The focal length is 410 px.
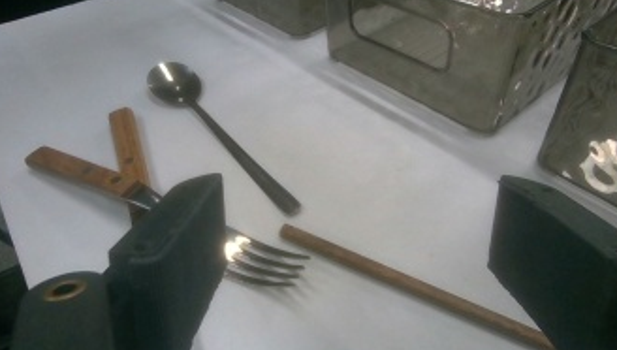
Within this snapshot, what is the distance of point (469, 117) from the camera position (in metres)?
0.244

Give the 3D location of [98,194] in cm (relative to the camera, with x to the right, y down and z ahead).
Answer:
(-12.2, 1.1, 24.1)

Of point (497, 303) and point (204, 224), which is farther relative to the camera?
point (497, 303)

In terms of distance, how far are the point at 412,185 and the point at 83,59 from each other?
1.020 feet

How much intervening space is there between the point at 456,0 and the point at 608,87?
84mm

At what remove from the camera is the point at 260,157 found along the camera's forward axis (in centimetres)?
25.2

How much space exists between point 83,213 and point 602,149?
27.0cm

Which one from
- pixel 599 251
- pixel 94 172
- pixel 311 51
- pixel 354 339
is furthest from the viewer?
pixel 311 51

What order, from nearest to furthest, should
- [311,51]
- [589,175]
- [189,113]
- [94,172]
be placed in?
[589,175]
[94,172]
[189,113]
[311,51]

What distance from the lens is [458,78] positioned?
0.235m

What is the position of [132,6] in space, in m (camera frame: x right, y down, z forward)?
(-0.189, -0.181, 0.442)

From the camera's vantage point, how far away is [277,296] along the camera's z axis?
184mm

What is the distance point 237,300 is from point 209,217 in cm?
10.7

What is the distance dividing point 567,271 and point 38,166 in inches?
11.01

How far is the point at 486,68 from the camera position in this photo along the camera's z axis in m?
0.218

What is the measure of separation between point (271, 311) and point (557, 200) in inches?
5.11

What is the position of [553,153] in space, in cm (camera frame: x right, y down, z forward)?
(13.0, -1.1, 21.1)

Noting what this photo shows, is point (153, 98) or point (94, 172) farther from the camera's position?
point (153, 98)

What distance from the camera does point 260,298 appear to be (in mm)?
184

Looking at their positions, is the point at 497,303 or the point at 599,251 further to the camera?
the point at 497,303

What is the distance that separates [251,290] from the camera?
0.615 ft

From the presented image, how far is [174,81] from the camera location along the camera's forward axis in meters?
0.305

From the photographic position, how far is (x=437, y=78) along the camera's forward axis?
24.7 cm
